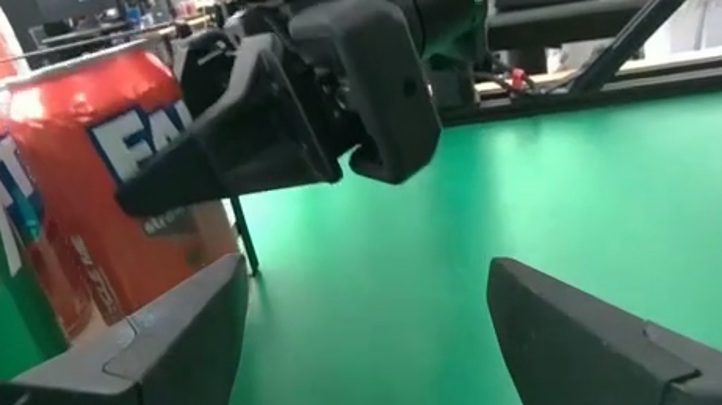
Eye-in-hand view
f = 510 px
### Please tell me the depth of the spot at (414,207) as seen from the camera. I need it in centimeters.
41.5

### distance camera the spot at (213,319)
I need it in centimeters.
8.1

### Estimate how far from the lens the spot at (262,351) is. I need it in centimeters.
28.6

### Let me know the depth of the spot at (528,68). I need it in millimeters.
839

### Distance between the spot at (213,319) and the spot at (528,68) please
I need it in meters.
0.847

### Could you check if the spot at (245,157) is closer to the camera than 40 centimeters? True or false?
True.

